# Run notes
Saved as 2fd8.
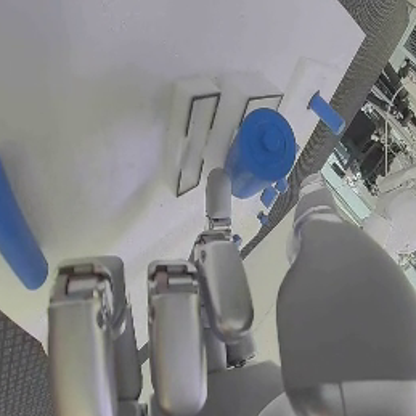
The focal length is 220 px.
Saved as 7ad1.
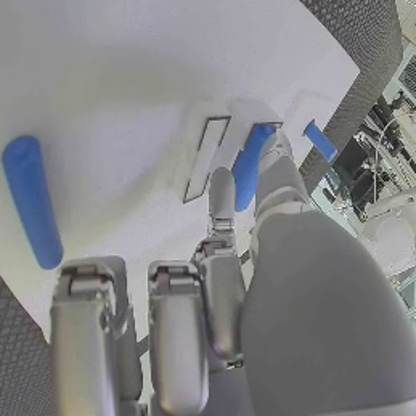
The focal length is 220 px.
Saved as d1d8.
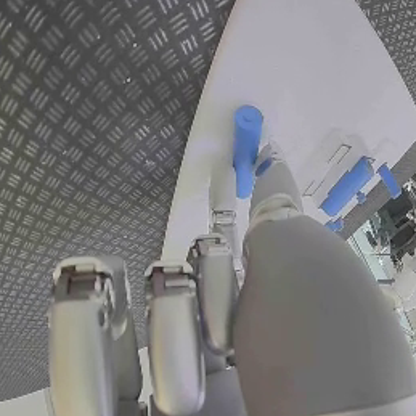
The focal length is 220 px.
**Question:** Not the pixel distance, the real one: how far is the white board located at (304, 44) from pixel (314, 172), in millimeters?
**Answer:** 103

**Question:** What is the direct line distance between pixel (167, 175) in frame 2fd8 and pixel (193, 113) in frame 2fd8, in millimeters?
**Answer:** 40

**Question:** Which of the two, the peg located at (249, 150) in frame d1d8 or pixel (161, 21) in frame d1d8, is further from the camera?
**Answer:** peg located at (249, 150) in frame d1d8

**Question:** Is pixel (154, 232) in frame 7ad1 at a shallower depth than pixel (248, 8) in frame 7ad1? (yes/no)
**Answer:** No.

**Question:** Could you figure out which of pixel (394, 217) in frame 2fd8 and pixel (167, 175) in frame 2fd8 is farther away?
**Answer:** pixel (394, 217) in frame 2fd8

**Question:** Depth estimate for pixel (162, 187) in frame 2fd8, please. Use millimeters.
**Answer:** 137

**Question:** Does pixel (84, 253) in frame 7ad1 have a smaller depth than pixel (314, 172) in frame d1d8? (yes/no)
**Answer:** Yes.

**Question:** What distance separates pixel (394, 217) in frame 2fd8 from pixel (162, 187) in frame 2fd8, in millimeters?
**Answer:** 302

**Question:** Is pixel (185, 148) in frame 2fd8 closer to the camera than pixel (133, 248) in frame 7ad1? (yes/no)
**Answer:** Yes.

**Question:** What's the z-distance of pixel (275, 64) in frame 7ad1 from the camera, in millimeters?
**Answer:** 133

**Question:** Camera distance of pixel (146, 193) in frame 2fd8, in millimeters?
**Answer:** 130

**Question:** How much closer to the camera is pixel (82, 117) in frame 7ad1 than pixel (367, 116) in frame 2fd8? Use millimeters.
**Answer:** 1174

